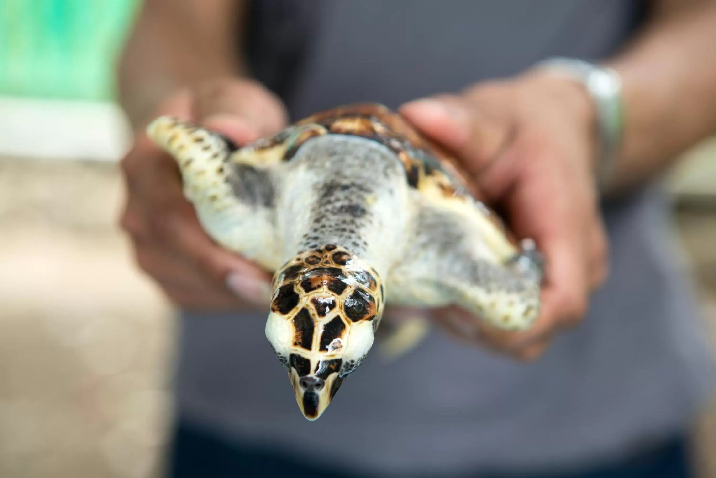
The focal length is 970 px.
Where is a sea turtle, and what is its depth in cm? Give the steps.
Position in the image: (351, 233)
Endpoints: (147, 133), (537, 310)
Span in pixels = √((537 - 147)² + (310 - 133)²) = 428 px
Actual span ≈ 17.5 cm
Depth = focal length · actual span / span in pixels = 970 · 17.5 / 428 = 39.7 cm
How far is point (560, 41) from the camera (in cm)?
53.6
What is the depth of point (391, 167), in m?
0.399
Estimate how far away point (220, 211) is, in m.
0.392
